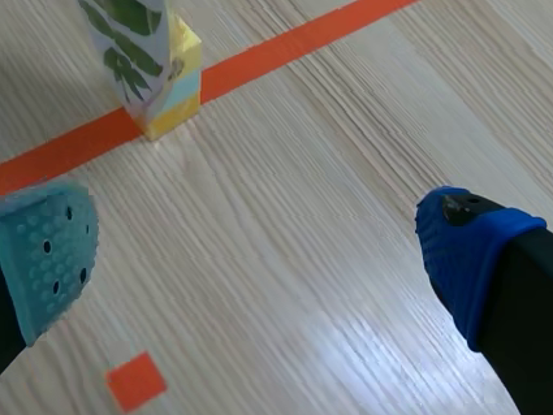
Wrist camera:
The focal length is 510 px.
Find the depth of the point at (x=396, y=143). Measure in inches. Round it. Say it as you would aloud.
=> eleven inches
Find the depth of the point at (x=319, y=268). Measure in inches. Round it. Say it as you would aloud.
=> ten inches
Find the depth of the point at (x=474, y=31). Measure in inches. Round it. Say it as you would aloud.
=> thirteen inches
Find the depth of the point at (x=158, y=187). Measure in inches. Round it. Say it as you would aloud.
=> ten inches
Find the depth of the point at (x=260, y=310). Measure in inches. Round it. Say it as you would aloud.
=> ten inches
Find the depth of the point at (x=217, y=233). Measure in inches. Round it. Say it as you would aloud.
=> ten inches
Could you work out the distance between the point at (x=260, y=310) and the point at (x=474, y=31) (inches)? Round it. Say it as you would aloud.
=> nine inches
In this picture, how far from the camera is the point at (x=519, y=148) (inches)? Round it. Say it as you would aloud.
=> twelve inches
